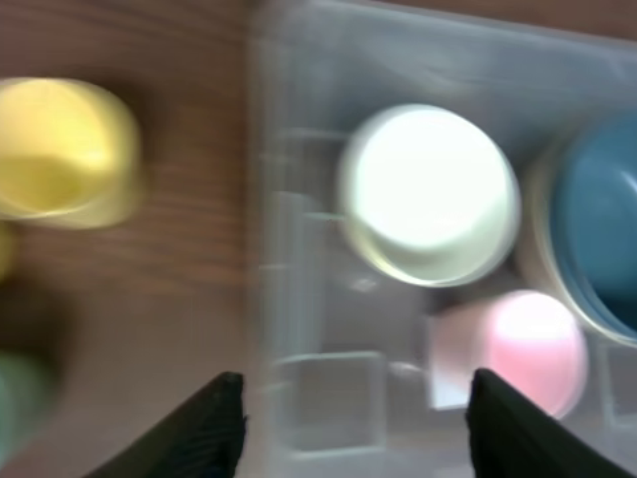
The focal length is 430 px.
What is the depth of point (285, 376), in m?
0.310
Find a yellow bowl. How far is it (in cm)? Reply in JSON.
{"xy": [35, 137], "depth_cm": 24.8}
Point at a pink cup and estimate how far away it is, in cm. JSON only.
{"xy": [512, 333], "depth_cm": 26.5}
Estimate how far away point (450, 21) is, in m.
0.231
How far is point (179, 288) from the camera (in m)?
0.303
